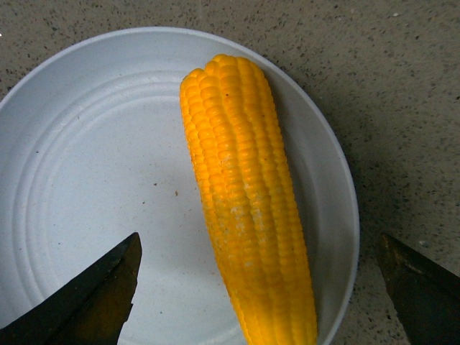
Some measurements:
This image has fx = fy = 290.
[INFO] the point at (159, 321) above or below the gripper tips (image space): below
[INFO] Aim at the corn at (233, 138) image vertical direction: up
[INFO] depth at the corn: 4.9 in
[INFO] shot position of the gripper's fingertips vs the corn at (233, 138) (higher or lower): lower
